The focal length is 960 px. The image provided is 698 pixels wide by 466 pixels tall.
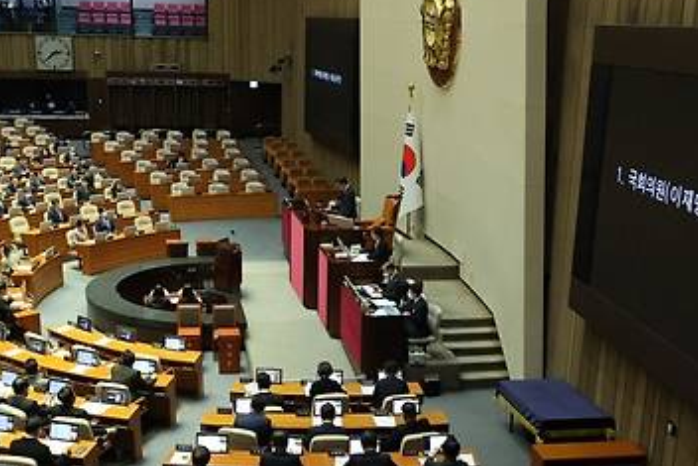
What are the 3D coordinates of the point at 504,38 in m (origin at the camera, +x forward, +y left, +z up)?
(13.29, -2.12, 2.62)

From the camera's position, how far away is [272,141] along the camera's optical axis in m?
33.5

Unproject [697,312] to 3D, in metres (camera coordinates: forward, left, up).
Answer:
(8.63, -3.14, -0.72)

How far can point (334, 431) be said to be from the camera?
33.7 feet

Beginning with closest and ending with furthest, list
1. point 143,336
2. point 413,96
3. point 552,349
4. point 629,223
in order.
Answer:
point 629,223 → point 552,349 → point 143,336 → point 413,96

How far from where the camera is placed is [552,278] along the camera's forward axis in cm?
1268

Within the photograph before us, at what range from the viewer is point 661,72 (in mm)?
9425

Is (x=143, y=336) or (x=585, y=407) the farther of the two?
(x=143, y=336)

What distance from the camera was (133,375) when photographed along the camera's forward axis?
1164 cm

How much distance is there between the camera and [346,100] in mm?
24737

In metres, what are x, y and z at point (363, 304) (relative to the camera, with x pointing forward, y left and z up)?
(13.77, -0.21, -1.03)

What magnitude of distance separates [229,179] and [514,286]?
14.9m

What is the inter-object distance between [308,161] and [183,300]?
48.4 feet

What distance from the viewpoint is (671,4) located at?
32.2 feet

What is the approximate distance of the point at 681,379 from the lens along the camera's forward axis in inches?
346

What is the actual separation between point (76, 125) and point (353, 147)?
14646 millimetres

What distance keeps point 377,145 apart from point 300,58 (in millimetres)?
12622

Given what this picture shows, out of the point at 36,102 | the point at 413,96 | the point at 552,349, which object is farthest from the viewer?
the point at 36,102

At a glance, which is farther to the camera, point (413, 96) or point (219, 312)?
point (413, 96)

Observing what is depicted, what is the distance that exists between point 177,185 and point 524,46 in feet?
48.4

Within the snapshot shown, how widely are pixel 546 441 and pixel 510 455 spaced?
821mm

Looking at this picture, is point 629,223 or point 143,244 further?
point 143,244

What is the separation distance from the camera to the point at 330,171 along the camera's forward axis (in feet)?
92.3
